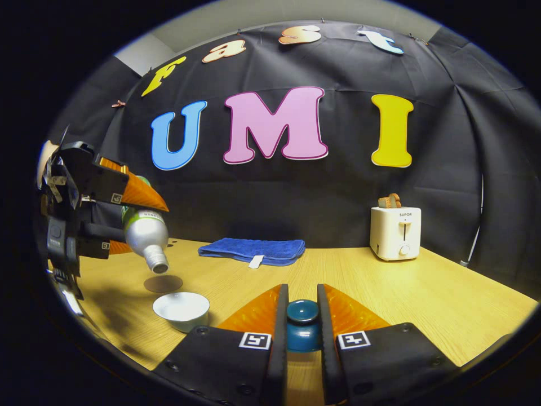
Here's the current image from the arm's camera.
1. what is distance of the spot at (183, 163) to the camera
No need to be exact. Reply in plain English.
The spot at (183, 163) lies at roughly 69 cm from the camera.
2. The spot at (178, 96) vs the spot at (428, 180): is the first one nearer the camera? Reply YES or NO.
NO
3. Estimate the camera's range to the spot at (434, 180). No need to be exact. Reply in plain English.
By my estimate, the spot at (434, 180) is 44 cm from the camera.
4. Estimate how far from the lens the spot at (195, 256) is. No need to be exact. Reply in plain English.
The camera is separated from the spot at (195, 256) by 60 cm.
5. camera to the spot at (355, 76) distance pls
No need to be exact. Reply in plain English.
The spot at (355, 76) lies at roughly 46 cm from the camera.
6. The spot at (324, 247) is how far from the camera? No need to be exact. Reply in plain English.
The spot at (324, 247) is at a depth of 66 cm.
